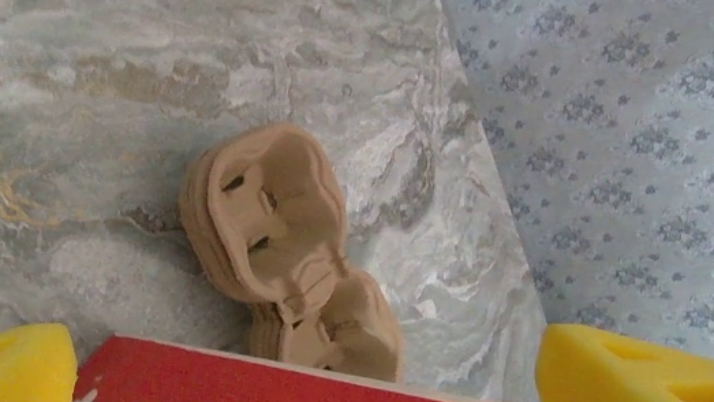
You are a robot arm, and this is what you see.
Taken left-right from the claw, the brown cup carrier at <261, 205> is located 0.030 metres left.
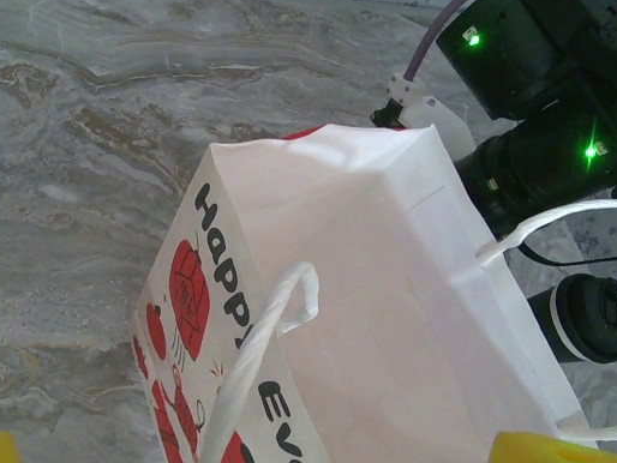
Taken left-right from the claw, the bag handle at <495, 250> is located 0.104 metres right.
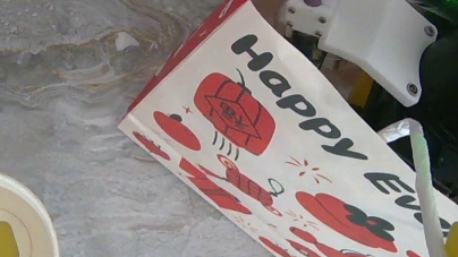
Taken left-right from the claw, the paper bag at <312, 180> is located 0.046 metres right.
